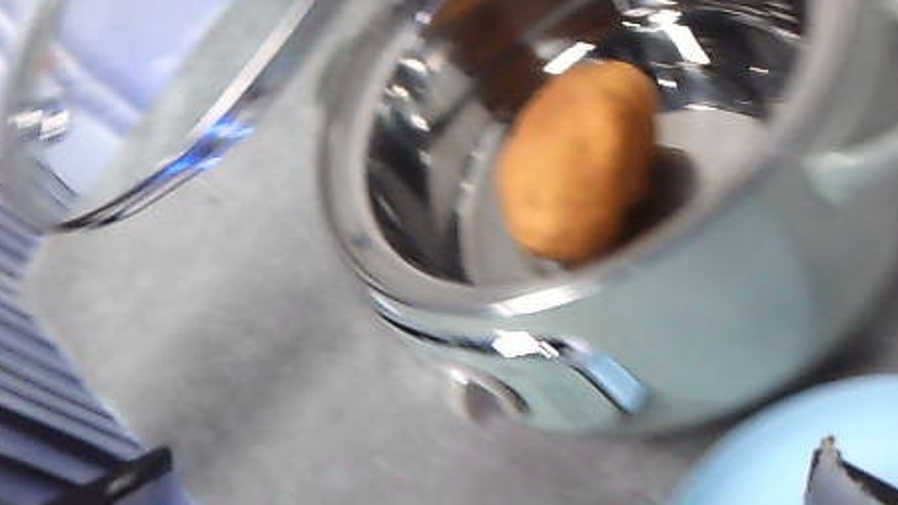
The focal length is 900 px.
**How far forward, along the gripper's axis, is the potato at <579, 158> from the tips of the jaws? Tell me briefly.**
Roughly 26 centimeters.

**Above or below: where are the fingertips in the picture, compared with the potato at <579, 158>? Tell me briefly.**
In the picture, the fingertips are below the potato at <579, 158>.

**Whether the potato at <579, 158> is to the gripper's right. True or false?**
true

